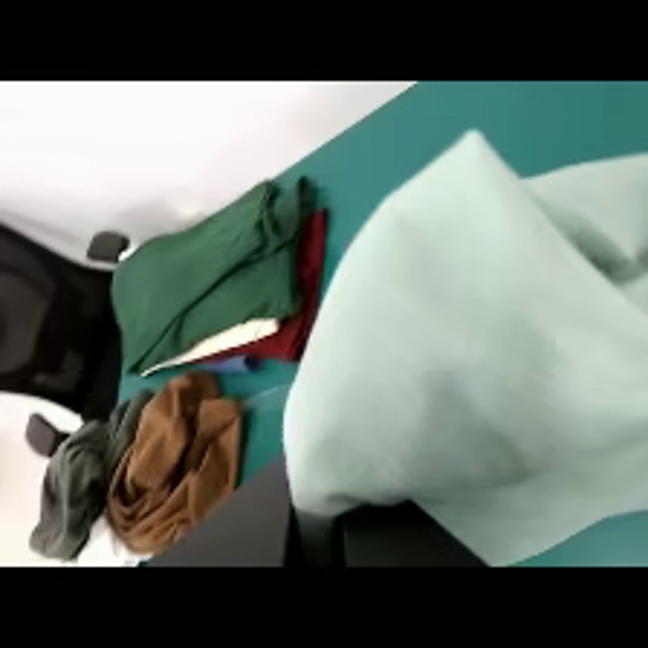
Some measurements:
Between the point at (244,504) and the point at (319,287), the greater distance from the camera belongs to the point at (319,287).
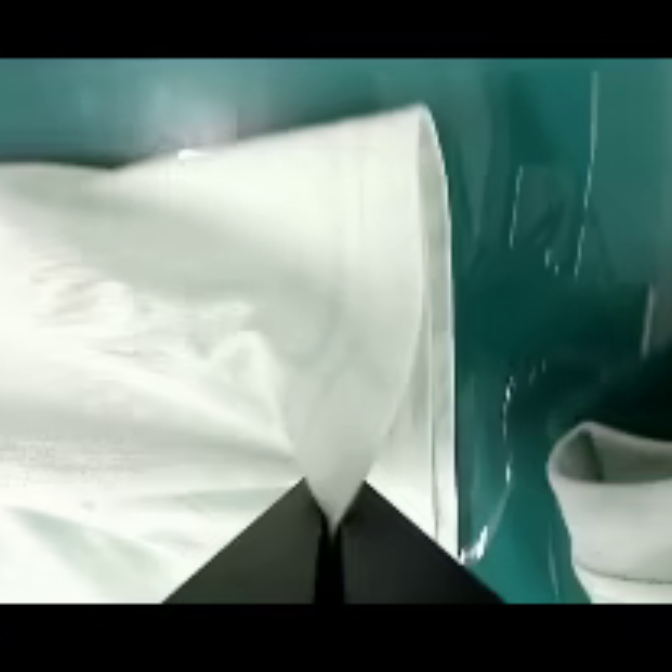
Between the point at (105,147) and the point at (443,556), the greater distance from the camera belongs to the point at (105,147).
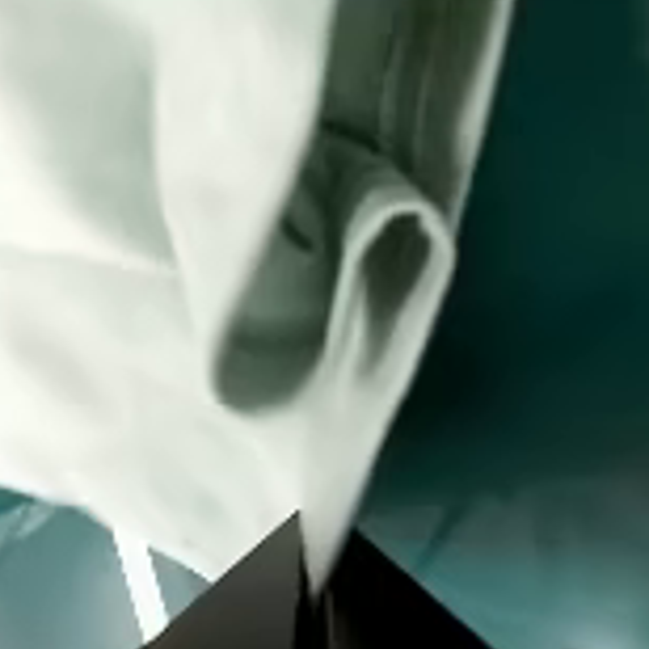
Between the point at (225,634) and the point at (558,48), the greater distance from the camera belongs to the point at (558,48).
